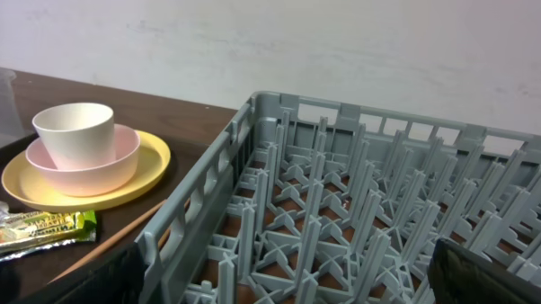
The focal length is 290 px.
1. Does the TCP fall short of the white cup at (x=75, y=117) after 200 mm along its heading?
yes
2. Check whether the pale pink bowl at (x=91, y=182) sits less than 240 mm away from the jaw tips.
no
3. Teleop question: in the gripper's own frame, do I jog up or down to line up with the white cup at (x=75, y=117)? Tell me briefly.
It's down in the gripper's frame.
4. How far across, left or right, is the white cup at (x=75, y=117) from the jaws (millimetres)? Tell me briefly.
It's 245 mm left.
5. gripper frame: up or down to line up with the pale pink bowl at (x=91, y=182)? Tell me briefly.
Move the gripper down.
